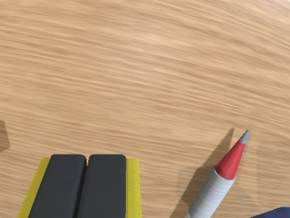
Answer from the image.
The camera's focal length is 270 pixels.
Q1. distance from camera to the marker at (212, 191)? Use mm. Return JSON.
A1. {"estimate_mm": 166}

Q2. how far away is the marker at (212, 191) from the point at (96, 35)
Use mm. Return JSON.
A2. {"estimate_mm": 120}

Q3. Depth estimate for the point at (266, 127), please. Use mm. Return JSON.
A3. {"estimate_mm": 165}

